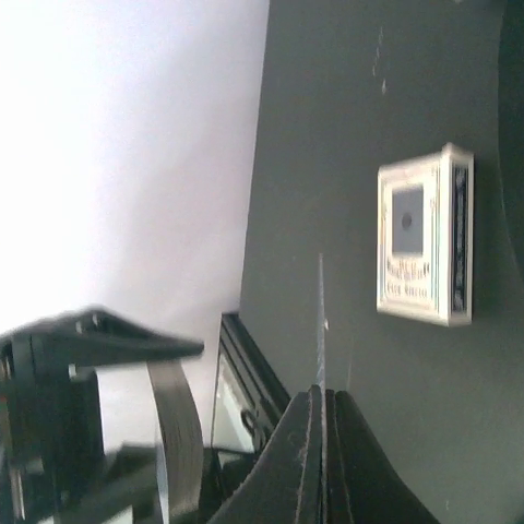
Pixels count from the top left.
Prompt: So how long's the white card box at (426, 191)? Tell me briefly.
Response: About 9.2 centimeters, I think.

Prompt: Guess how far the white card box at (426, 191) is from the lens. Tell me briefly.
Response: Close to 23.7 centimeters.

